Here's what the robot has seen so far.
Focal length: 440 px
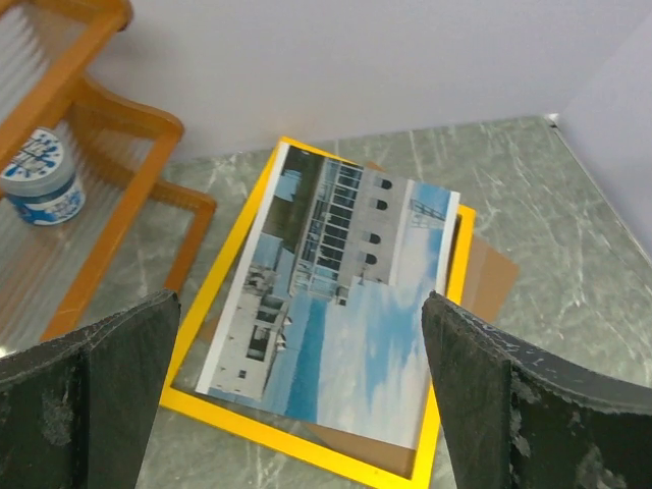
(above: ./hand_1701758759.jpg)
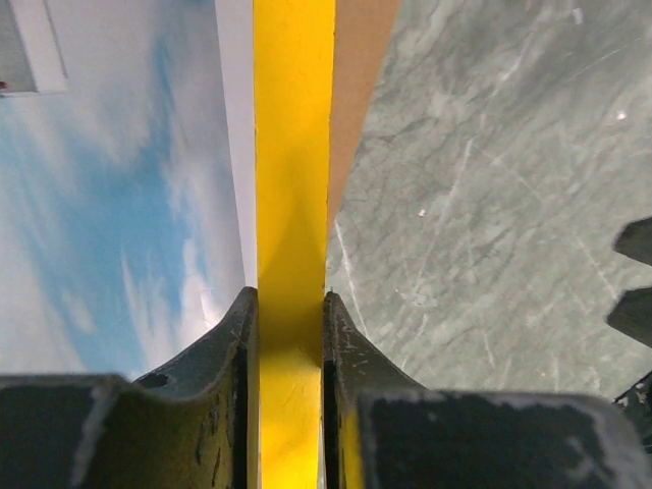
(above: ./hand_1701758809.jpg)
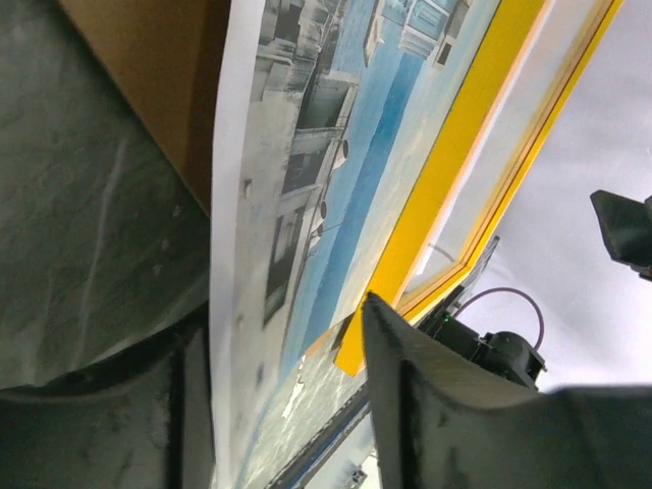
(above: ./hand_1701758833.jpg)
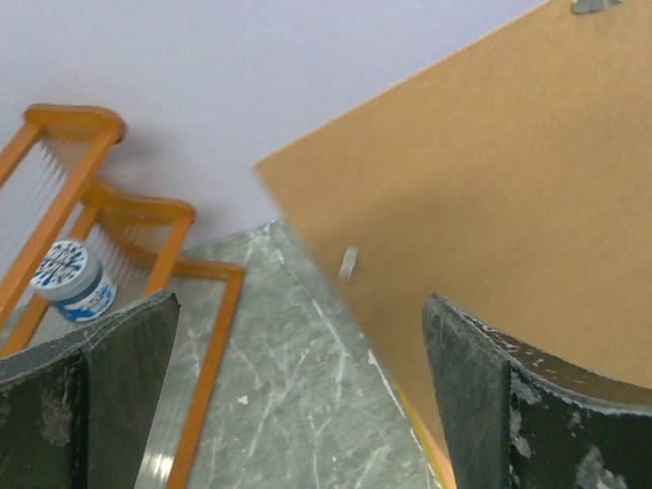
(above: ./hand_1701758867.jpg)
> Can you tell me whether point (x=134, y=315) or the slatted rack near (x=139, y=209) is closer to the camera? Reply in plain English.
That would be point (x=134, y=315).
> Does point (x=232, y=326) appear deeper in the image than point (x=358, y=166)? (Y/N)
Y.
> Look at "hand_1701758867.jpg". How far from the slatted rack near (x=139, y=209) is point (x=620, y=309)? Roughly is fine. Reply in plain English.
About 52 centimetres.
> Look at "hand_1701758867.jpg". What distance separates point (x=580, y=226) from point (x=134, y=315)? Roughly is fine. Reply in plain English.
Around 24 centimetres, point to point.
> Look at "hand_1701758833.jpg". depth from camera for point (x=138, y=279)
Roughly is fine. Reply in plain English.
Close to 13 centimetres.
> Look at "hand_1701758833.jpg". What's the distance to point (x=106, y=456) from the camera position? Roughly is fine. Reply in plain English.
It's roughly 6 centimetres from the lens.
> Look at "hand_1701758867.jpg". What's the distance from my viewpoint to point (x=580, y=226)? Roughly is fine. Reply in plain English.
That's 25 centimetres.
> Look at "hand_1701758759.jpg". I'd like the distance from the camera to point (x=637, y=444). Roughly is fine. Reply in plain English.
It's roughly 5 centimetres from the lens.
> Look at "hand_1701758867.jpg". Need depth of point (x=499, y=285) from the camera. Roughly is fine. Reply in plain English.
It's 27 centimetres away.
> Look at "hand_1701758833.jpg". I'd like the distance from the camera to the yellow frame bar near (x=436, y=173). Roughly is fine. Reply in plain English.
Looks like 26 centimetres.
